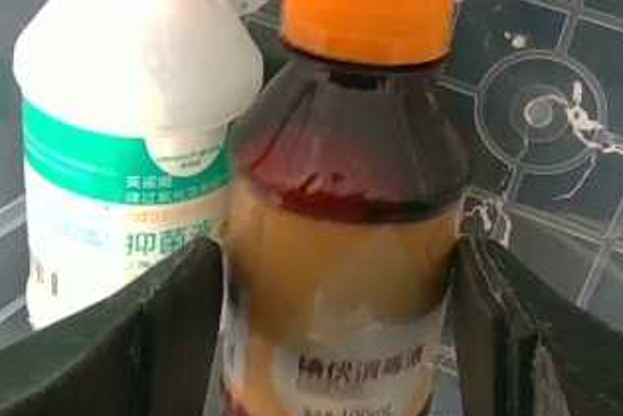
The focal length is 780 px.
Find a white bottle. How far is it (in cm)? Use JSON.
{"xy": [137, 66], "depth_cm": 13.2}
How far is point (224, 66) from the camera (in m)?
0.139
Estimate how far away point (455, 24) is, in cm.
15.3
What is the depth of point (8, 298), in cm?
23.7
